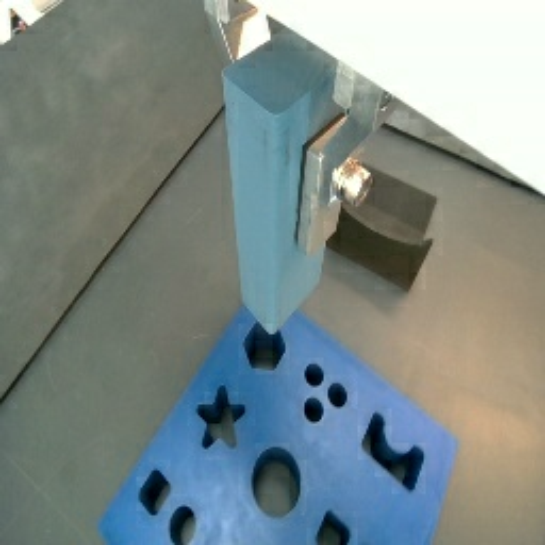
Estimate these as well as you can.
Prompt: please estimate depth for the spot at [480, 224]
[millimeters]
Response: roughly 476 millimeters

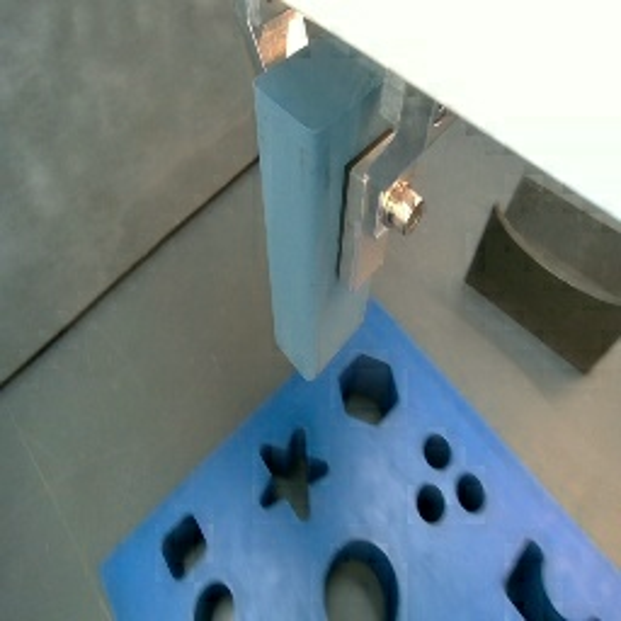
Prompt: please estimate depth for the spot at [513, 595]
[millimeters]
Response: roughly 242 millimeters

